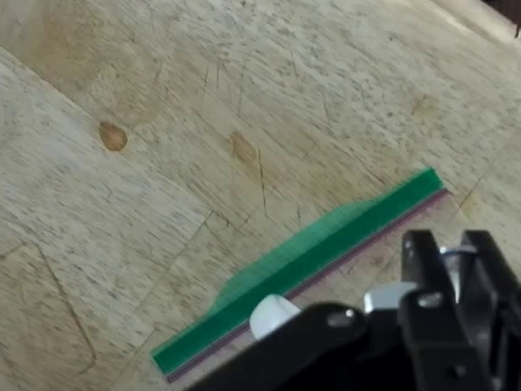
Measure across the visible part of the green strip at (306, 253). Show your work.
Actual size ≈ 16.5 cm
Edges: (153, 357), (431, 169)
Size in the image = sqrt((431 - 153)^2 + (357 - 169)^2) = 336 px
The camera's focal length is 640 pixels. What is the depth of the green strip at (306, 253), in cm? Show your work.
Distance from the camera = focal length * actual size / size in the image = 640 * 16.5 / 336 = 31.4 cm
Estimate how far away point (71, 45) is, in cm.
33.4
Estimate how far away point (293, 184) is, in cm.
32.1
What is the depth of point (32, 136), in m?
0.329
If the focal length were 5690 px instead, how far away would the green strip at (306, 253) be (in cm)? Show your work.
Distance from the camera = focal length * actual size / size in the image = 5690 * 16.5 / 336 = 279.4 cm
